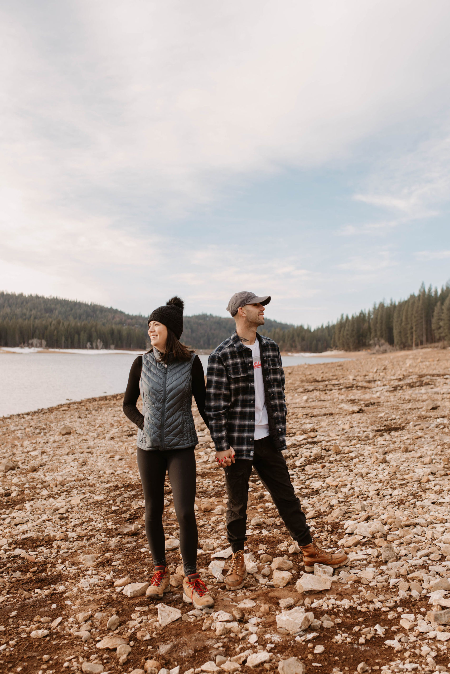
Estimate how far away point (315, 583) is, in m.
3.914
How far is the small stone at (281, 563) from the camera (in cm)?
436.9
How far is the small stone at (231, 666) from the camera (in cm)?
295.5
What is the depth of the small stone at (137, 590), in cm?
405.1
